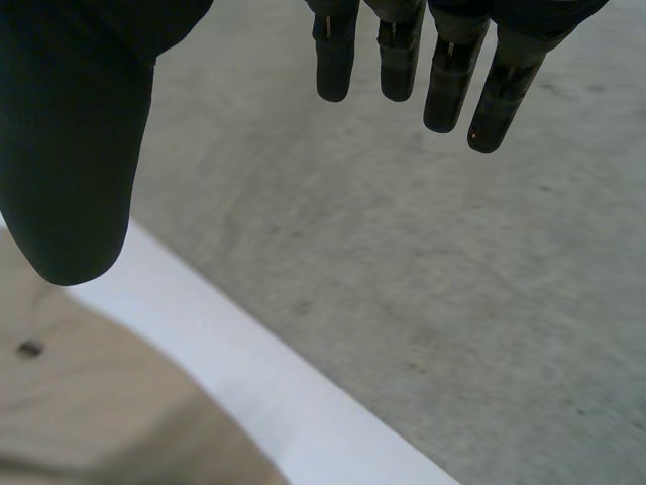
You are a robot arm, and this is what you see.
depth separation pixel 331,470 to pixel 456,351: 4.7 inches.
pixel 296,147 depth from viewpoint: 26.0 inches.
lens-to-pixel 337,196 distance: 25.6 inches.
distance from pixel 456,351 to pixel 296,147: 16.4 inches.
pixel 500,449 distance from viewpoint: 24.4 inches.
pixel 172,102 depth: 27.7 inches.
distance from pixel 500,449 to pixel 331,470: 11.6 inches.
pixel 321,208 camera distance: 25.9 inches.
